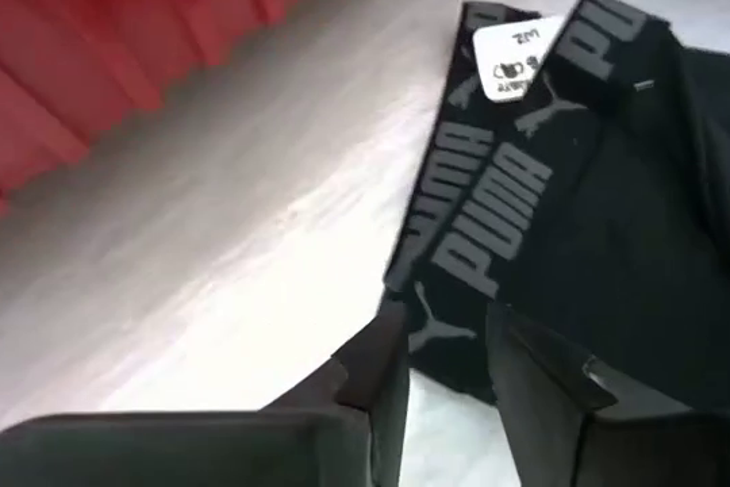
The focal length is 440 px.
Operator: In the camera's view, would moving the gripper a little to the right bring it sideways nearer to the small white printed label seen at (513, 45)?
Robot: yes
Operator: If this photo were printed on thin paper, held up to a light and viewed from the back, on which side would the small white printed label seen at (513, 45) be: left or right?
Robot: left
